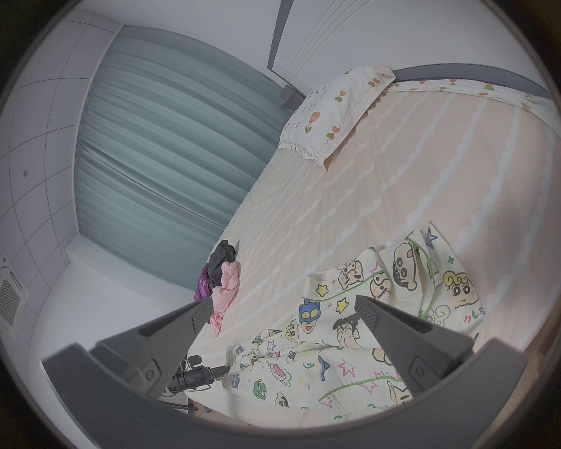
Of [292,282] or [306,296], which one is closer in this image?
[306,296]

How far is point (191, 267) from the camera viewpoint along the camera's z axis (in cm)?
215.3

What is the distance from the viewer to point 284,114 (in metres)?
1.311

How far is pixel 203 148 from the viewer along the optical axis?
1.330 meters

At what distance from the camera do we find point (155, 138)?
3.758 ft

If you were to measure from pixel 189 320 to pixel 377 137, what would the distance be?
438 millimetres

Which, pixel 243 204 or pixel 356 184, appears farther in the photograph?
pixel 243 204

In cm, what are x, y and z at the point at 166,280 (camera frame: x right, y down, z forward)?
(-204.6, 99.4, 222.9)

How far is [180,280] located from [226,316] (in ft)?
7.821

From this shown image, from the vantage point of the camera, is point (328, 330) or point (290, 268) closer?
point (328, 330)

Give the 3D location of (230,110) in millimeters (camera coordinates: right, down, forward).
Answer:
(-470, -1088, 1191)

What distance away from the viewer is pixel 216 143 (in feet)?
4.355

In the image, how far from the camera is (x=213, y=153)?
4.517 ft

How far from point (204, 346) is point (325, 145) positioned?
1.042 meters

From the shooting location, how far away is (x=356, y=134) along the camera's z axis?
1.182 feet

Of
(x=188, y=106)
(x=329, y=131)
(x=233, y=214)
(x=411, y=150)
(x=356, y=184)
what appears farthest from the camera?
(x=233, y=214)

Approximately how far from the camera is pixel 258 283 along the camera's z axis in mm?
457

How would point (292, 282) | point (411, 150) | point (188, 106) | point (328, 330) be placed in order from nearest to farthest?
1. point (328, 330)
2. point (411, 150)
3. point (292, 282)
4. point (188, 106)

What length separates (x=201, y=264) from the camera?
2162 millimetres

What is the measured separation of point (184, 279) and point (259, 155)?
2.359 m

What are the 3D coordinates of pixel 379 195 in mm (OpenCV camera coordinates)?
(175, -52, 236)

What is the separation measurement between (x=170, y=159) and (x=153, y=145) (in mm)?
255

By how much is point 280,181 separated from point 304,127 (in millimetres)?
291
